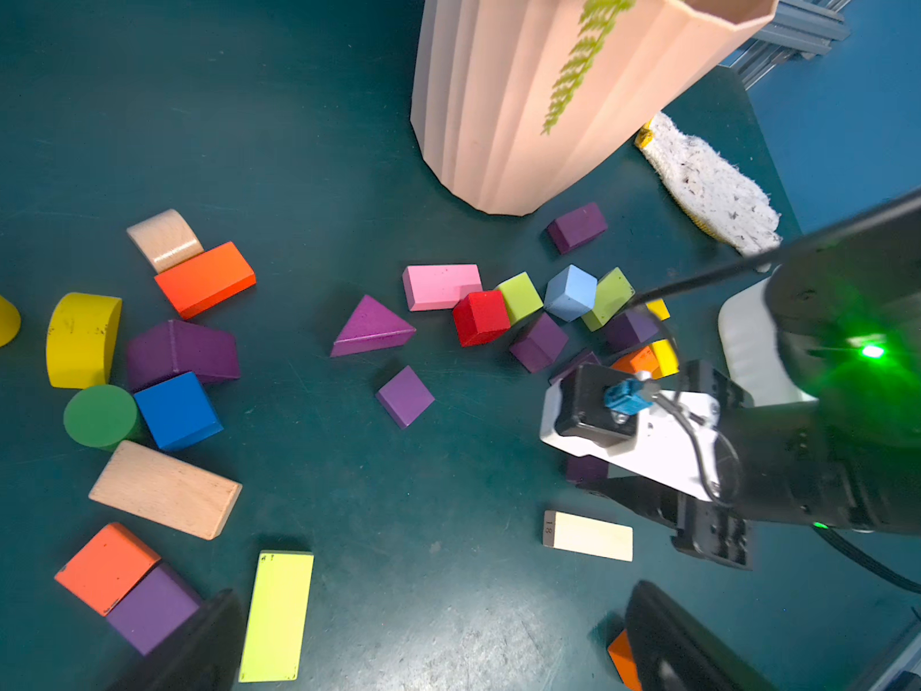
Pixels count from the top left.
Tell me how much farther the gripper must advance to line up with the flowerpot located at 516,118.
Answer: about 22.1 cm
Align with the flowerpot located at 516,118: left or right?
Answer: right
Hand frame: the flowerpot located at 516,118's up/down offset from the tool axis?
Answer: up: 11.3 cm
